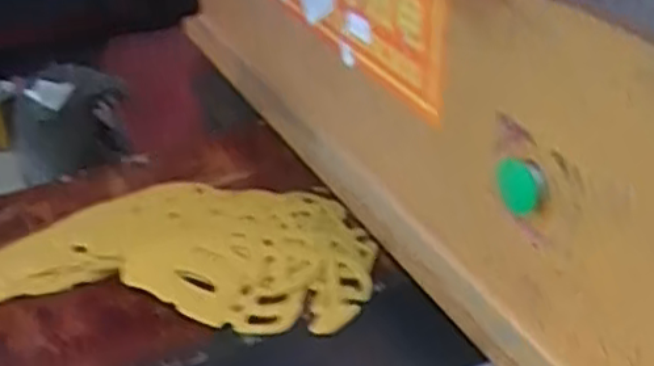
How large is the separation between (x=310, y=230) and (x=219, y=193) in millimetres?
120

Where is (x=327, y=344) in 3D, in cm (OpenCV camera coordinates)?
(0.1, 14.1, 70.4)

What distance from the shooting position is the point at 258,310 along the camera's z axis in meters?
0.75

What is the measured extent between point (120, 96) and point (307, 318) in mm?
635

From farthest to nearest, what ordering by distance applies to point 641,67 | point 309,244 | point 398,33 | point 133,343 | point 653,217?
point 309,244
point 133,343
point 398,33
point 653,217
point 641,67

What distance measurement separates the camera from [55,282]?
785mm

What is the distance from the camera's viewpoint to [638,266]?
498mm

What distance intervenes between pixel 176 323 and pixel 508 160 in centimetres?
35.4

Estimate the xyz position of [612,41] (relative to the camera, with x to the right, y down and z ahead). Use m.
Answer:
(0.154, -0.076, 0.445)

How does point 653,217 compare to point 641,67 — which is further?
point 653,217

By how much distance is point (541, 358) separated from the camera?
57.9 centimetres

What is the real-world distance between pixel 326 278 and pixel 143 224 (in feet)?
0.65

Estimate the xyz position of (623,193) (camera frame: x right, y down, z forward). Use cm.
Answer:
(17.7, 0.6, 49.2)

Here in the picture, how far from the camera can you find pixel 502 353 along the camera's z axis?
606 mm

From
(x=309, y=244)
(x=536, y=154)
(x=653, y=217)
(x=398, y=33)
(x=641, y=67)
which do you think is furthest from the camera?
(x=309, y=244)

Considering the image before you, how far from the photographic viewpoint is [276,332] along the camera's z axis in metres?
0.74

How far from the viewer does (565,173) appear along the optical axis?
0.52m

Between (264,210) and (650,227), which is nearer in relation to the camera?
(650,227)

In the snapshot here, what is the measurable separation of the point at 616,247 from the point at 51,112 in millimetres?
827

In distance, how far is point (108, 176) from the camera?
0.93 metres

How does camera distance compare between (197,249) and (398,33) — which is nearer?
(398,33)

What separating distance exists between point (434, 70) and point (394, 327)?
0.23 meters

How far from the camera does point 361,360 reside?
0.68 m
